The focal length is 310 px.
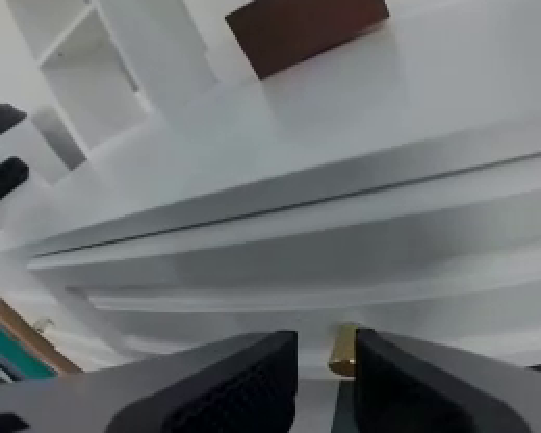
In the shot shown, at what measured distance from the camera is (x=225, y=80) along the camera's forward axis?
0.716 metres

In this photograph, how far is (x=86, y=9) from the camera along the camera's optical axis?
47.0cm

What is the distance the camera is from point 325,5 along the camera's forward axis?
33.1 cm

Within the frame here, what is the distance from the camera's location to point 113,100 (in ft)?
2.474

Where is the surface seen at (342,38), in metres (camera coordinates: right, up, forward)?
(0.087, 0.229, 0.355)

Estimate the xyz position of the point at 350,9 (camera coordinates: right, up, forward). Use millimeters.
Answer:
(94, 260, 333)

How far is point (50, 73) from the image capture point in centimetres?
60.8

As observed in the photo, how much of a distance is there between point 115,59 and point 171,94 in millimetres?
333

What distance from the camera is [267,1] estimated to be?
13.00 inches

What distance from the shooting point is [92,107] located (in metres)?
0.701

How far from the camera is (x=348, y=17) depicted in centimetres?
34.0

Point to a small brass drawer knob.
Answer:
[342,352]
